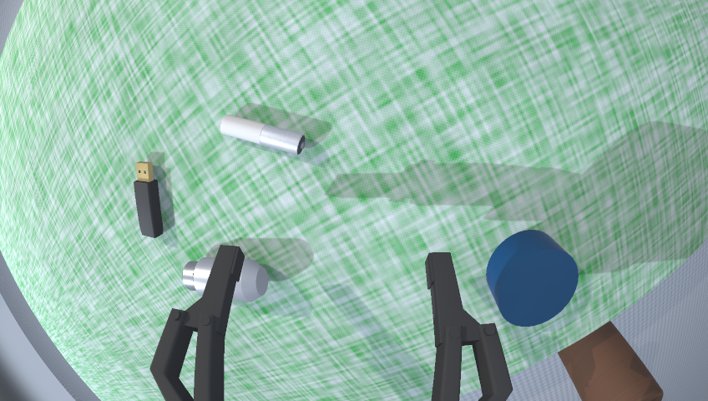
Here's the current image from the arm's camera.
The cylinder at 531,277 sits 12.8 cm from the camera.
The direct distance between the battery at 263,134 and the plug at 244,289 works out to 8.3 cm.
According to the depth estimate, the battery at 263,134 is 14.0 cm from the camera.
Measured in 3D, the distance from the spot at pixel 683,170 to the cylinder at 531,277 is 15.1 cm.
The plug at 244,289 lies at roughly 15.2 cm from the camera.
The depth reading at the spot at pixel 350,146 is 14.7 cm.
